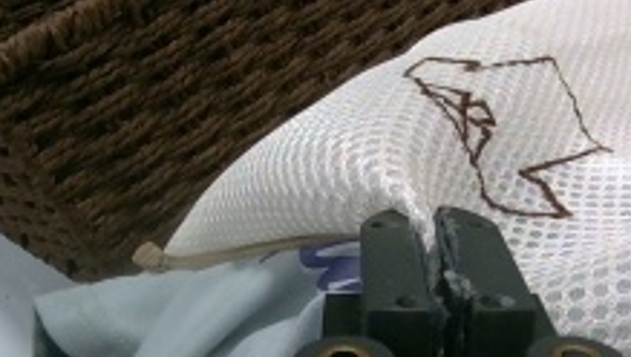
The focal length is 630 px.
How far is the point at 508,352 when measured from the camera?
0.076 meters

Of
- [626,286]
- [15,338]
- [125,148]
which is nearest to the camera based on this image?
[626,286]

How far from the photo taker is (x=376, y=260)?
0.300ft

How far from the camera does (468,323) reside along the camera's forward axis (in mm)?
77

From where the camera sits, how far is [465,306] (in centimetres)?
8.0

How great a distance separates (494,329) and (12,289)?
308 mm

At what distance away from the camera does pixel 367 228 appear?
106 millimetres

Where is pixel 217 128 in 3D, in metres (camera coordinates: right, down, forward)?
(-0.041, -0.021, 0.276)

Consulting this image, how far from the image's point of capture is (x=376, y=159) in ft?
0.455

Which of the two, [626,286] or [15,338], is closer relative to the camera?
[626,286]

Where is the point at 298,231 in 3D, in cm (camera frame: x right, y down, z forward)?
(-0.4, 1.3, 15.7)

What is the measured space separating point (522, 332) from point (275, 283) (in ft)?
0.315

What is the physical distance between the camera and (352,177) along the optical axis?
13.5 cm

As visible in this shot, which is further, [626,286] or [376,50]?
[376,50]

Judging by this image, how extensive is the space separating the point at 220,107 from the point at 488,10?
0.603ft

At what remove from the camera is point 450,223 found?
107 millimetres

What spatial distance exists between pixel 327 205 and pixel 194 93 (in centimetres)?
14.0

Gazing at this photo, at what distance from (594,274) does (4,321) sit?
0.941 ft

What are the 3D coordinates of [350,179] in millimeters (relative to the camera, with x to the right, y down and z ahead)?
(8, 0, 136)

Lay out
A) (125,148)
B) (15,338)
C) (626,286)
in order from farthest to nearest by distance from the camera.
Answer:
1. (15,338)
2. (125,148)
3. (626,286)

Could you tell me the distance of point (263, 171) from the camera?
0.166 metres

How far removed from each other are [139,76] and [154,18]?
0.072 ft
